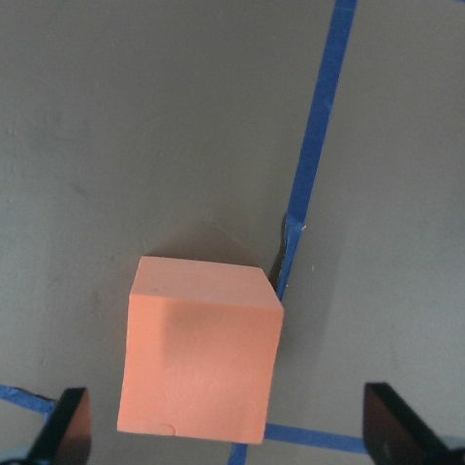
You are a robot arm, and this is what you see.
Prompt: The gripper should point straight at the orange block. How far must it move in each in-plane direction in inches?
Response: 0.2 inches left / 0.9 inches up

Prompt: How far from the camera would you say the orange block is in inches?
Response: roughly 6.9 inches

